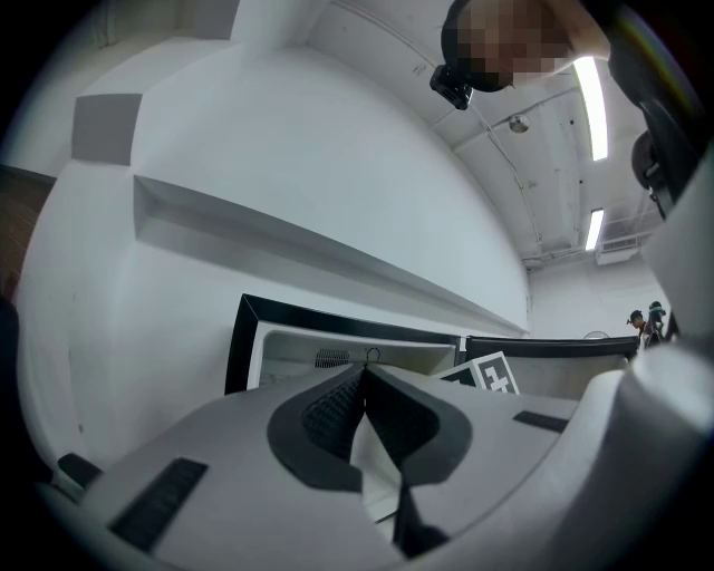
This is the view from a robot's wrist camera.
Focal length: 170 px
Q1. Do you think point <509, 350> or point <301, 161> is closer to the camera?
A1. point <509, 350>

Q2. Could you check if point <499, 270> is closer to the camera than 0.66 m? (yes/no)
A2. no

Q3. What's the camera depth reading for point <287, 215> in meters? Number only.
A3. 0.459

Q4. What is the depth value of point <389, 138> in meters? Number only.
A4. 0.810

